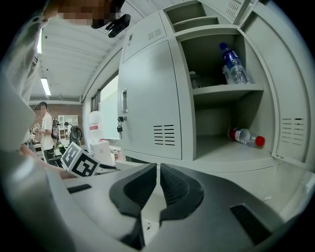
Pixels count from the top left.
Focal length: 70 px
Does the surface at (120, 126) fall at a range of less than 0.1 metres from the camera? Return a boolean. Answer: false
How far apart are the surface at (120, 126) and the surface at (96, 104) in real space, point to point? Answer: 3148 millimetres
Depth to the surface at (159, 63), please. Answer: 206 millimetres
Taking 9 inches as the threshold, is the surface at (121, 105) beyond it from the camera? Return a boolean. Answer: true
